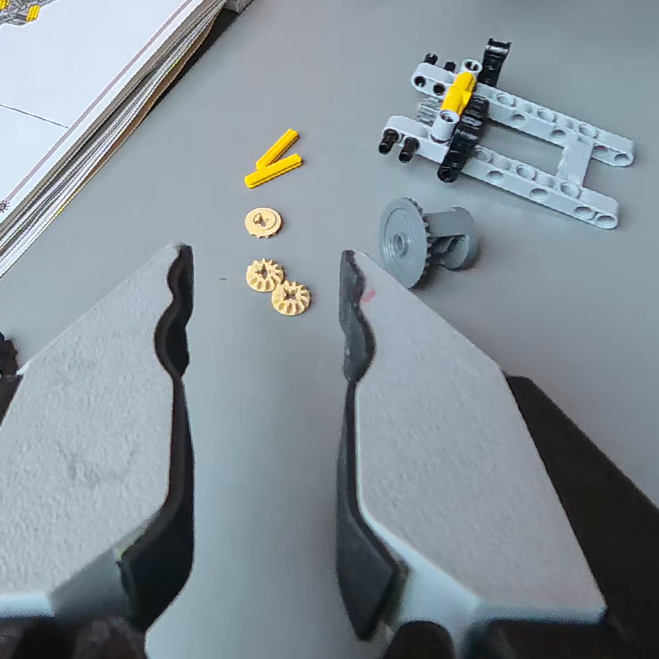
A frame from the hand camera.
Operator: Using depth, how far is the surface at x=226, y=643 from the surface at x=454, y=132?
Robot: About 0.171 m.
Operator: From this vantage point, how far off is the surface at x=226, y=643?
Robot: About 0.151 m.
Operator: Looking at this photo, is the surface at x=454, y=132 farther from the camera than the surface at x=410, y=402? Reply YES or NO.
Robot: YES.
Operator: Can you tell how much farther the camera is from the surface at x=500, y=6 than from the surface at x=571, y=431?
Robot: About 0.199 m.
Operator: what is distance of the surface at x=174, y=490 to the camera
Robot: About 0.074 m.
